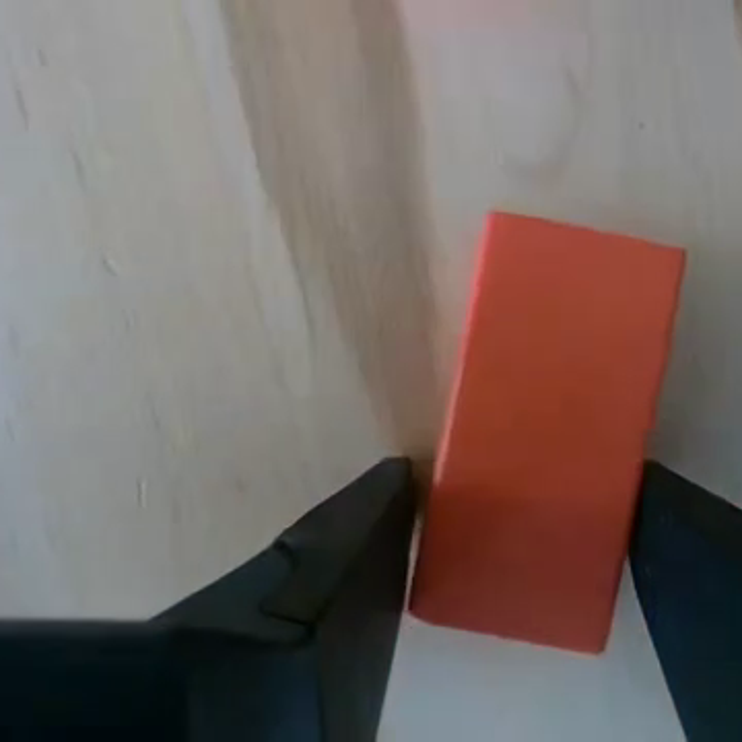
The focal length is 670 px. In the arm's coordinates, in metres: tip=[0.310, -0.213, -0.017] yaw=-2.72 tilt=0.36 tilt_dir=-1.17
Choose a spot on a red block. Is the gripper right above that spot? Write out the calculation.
Red block: at (557, 415)
Going straight down, the gripper lands at: (528, 493)
Offset right in the image ~ 0.003 m
Offset up in the image ~ 0.013 m
Image right, in the arm's axes = (cos(yaw), sin(yaw)) = (cos(-2.72), sin(-2.72)) = (-0.912, -0.409)
Image up, in the arm's axes = (-sin(yaw), cos(yaw)) = (0.409, -0.912)
Move = offset right * image right + offset up * image up = 0.003 * (-0.912, -0.409) + 0.013 * (0.409, -0.912) = (0.003, -0.013) m
Goal = tip + move = (0.310, -0.213) + (0.003, -0.013) = (0.313, -0.226) m
Distance to move = sqrt(0.003**2 + (-0.013)**2) = 0.013 m
Lined up (within 0.02 m)? 0.013 < 0.02, so yes
